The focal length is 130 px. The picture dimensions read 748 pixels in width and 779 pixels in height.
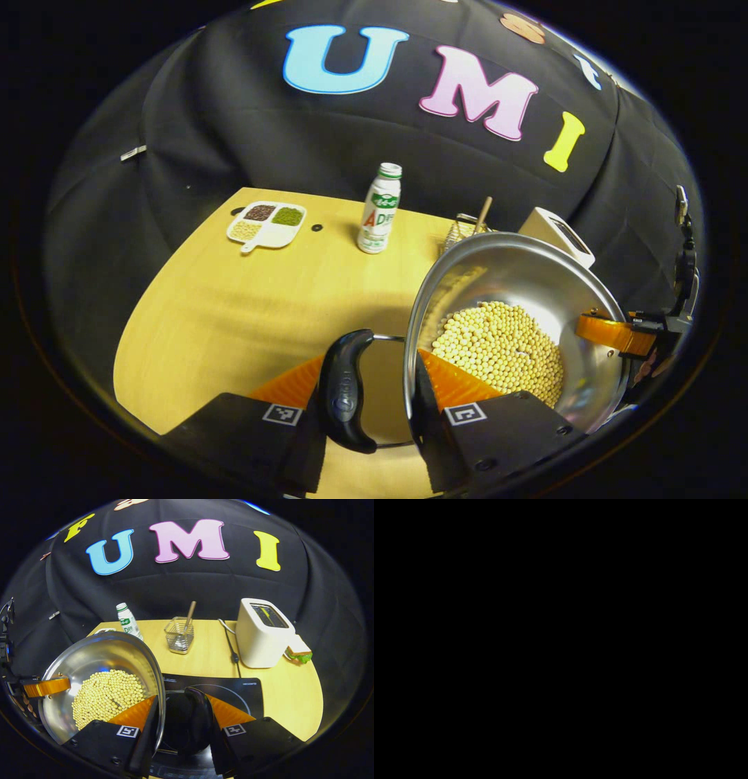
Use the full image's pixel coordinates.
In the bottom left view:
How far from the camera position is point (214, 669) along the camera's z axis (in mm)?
374

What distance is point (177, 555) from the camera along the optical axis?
19.73 inches

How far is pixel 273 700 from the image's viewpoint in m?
0.246

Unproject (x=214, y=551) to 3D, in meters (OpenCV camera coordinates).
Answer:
(0.145, -0.502, 0.467)

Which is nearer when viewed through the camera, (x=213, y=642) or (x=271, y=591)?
(x=213, y=642)

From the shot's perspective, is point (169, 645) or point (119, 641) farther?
point (169, 645)

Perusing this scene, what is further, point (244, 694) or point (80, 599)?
point (80, 599)

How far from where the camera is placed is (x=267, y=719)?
59mm

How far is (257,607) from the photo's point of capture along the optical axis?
0.370m

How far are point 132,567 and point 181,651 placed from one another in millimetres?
586

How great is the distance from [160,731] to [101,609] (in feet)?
2.927

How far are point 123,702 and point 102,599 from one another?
0.787 m

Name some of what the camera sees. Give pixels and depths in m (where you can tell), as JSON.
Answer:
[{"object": "black induction cooktop", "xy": [237, 689], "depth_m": 0.249}, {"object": "white toaster", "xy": [261, 632], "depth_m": 0.269}, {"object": "sandwich", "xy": [298, 652]}, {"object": "pot", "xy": [101, 658], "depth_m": 0.194}, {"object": "wire utensil holder", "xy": [180, 637]}]

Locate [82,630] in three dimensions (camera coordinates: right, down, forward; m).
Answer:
(-0.804, -0.082, 0.720)

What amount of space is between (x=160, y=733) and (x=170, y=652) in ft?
1.241

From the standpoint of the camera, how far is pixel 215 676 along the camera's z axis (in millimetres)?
352

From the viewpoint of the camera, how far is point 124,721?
6.6cm

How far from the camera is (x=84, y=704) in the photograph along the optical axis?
0.442 ft
